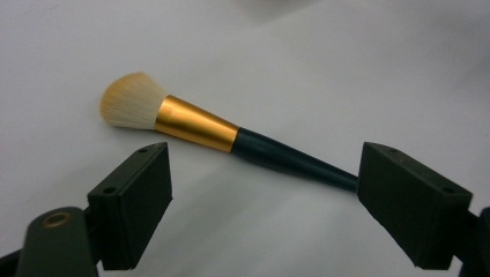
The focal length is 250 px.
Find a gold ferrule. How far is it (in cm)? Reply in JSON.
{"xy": [184, 121], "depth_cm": 14.8}
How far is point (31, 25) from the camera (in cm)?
17.4
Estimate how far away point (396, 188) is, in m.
0.079
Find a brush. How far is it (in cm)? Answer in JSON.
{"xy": [138, 106], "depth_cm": 14.3}
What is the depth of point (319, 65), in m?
0.208
